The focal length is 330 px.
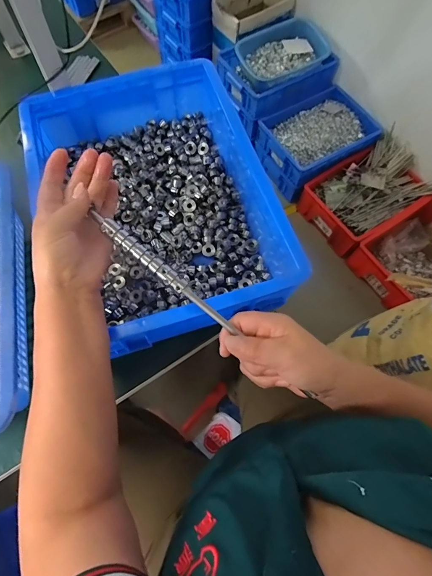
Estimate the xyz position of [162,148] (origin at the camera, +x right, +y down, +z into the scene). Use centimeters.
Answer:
(-9.1, -23.9, 56.0)

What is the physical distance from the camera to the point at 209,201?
0.518m

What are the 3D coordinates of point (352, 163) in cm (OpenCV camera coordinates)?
(56.9, -52.5, 143.0)

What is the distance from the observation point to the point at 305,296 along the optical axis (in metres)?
1.550

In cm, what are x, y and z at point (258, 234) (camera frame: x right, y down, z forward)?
(6.3, -8.1, 50.5)

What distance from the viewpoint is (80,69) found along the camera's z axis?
0.659 m

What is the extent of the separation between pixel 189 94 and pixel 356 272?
102.7 centimetres

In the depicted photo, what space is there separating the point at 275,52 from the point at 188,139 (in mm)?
1197

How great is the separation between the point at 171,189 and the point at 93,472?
405 millimetres

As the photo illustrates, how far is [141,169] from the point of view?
536 millimetres

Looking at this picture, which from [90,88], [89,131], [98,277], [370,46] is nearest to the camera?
[98,277]

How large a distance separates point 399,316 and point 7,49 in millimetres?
1160

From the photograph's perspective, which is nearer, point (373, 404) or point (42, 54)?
point (373, 404)

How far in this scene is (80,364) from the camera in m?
0.312

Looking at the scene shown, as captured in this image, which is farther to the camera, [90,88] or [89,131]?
[89,131]

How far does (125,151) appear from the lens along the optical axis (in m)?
0.551

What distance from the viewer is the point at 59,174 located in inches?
13.71

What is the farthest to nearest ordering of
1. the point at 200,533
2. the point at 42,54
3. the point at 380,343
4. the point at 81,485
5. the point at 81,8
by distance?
the point at 81,8 > the point at 380,343 > the point at 42,54 > the point at 81,485 > the point at 200,533

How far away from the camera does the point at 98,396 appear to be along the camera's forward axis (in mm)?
317

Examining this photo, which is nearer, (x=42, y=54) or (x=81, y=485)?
(x=81, y=485)

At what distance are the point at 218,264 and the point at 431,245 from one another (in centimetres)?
121.8

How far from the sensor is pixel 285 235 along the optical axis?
0.410 meters

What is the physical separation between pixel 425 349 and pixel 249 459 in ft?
1.894
